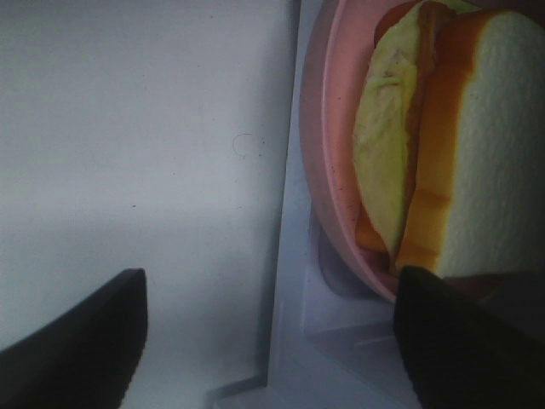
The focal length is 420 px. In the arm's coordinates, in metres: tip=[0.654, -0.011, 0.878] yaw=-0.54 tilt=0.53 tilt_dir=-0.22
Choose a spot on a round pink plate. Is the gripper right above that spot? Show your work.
Round pink plate: at (335, 111)
Spot straight below the gripper: (149, 202)
Offset right in the picture ≈ 0.085 m
Offset up in the picture ≈ 0.050 m
Picture right, in the arm's axes = (cos(yaw), sin(yaw)) = (cos(-0.54), sin(-0.54)) = (0.858, -0.514)
Picture up, in the arm's axes = (-sin(yaw), cos(yaw)) = (0.514, 0.858)
Move = offset right · picture right + offset up · picture up = 0.085 · (0.858, -0.514) + 0.050 · (0.514, 0.858) = (0.099, -0.001) m
Target = tip + move = (0.654, -0.011) + (0.099, -0.001) = (0.753, -0.012) m
Length of the move = √(0.099² + (-0.001)²) = 0.099 m
Lined up (within 0.02 m)? 0.099 ≥ 0.02, so no
